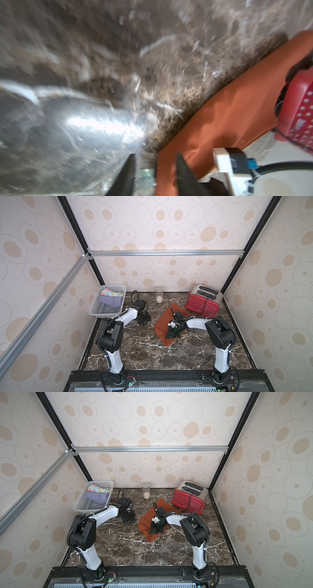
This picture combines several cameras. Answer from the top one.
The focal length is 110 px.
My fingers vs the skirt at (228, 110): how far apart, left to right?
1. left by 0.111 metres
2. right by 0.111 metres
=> 2
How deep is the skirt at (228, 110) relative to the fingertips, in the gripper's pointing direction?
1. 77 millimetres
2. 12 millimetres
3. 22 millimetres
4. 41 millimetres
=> 1
